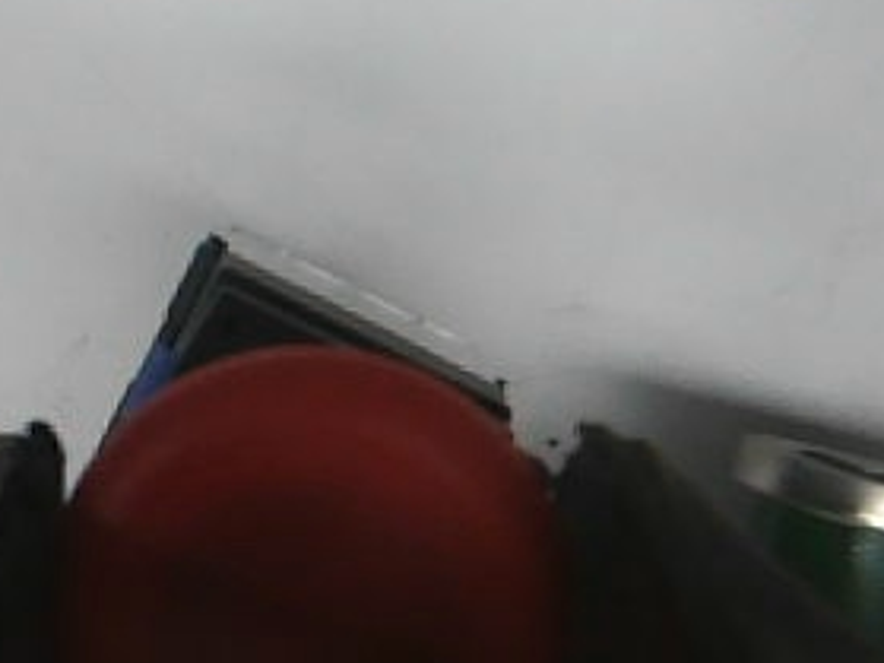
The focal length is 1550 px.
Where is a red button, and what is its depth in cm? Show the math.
Pixel: (312, 591)
Endpoints: (64, 613), (559, 613)
Size in the image = 559 - 64 = 495 px
Actual size ≈ 3.7 cm
Depth = focal length × actual size / size in the image = 1550 × 3.7 / 495 = 11.6 cm
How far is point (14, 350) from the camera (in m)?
0.23
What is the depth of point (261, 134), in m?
0.23
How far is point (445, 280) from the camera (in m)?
0.23
